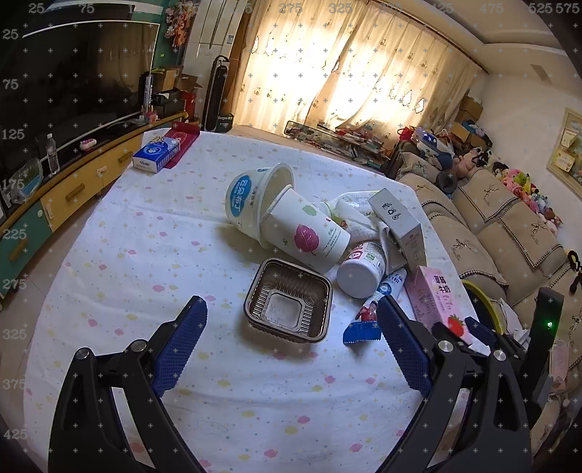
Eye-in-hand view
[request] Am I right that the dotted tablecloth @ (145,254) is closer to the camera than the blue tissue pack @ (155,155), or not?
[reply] Yes.
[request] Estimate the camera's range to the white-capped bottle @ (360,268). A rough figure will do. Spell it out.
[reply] Two hundred fifteen millimetres.
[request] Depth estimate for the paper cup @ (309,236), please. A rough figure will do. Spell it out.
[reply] Two hundred thirteen millimetres.
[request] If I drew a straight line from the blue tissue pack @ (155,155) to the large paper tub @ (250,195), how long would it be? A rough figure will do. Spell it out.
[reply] Two hundred thirteen millimetres.
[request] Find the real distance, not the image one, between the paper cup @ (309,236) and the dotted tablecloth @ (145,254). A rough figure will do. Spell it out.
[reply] One hundred sixty-nine millimetres.
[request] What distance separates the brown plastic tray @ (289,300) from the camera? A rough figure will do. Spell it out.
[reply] Two hundred eleven millimetres.
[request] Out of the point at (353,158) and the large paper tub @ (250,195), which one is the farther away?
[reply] The point at (353,158).
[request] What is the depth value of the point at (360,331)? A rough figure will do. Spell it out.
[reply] One hundred eighty-six millimetres.
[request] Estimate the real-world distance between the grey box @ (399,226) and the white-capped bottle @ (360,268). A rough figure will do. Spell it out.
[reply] Sixty-seven millimetres.
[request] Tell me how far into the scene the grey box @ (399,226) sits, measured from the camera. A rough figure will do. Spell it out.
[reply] Two hundred twenty-four millimetres.
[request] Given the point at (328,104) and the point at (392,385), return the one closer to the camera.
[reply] The point at (392,385).
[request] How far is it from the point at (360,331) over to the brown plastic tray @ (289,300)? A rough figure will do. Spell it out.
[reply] Seventy-five millimetres.
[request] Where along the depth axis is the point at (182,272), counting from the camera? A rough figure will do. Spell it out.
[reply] One hundred ninety-eight millimetres.
